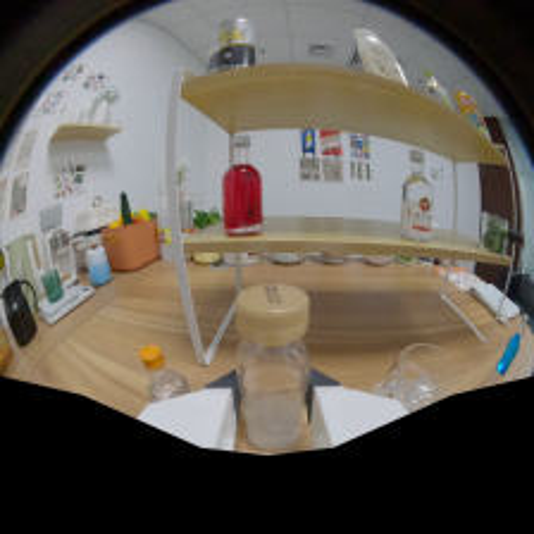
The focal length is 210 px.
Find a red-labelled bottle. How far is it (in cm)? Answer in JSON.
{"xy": [241, 184], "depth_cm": 17.5}
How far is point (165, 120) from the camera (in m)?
1.076
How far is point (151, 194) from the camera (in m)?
1.124
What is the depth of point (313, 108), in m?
0.203
